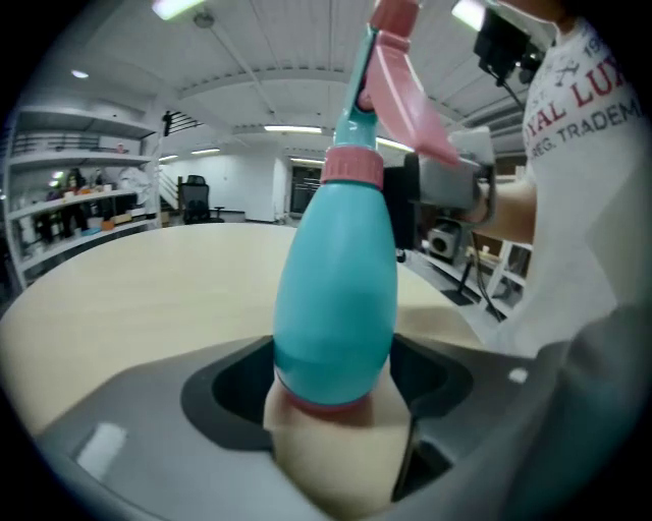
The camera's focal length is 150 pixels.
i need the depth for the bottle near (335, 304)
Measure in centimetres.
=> I'd estimate 7.8 cm.
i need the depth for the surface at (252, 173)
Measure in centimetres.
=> I'd estimate 455.3 cm.
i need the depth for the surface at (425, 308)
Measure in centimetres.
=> I'd estimate 22.5 cm.
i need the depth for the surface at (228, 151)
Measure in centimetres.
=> I'd estimate 415.5 cm.
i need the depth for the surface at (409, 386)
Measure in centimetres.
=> I'd estimate 8.4 cm.
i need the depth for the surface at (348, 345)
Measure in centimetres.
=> I'd estimate 7.9 cm.
